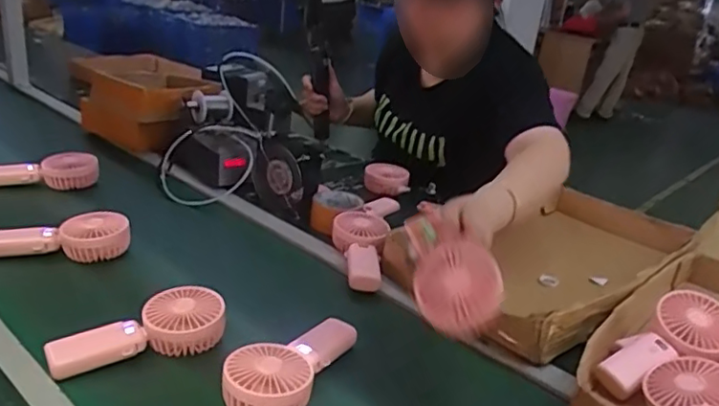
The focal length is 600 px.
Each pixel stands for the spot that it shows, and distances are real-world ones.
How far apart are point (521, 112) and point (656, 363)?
1.791 feet

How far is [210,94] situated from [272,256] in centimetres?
43.4

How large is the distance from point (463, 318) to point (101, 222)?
505 millimetres

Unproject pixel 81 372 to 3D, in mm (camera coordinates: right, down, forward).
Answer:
(-281, 172, 605)

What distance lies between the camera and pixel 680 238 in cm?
101.8

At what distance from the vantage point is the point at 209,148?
1061mm

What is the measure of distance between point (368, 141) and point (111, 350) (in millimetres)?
873

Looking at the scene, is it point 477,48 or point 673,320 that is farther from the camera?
point 477,48

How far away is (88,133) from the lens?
3.936 ft

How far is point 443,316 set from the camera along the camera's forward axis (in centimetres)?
60.2

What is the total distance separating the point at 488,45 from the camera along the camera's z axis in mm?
1086

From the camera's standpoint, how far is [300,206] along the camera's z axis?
3.428 ft

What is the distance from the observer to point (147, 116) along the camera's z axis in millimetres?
1111

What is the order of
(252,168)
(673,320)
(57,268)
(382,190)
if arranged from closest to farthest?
(673,320)
(57,268)
(252,168)
(382,190)

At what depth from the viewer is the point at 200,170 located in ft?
3.439

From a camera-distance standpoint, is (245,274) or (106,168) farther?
(106,168)

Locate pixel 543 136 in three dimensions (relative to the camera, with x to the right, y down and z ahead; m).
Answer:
(0.269, -0.097, 0.873)

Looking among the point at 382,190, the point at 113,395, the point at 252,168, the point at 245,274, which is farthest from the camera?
the point at 382,190

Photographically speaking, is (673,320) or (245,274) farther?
(245,274)

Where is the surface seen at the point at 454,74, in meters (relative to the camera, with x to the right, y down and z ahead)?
(0.187, -0.253, 1.177)

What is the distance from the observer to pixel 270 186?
3.397ft

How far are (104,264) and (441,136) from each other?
2.075 feet

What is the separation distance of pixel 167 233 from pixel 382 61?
0.585 meters
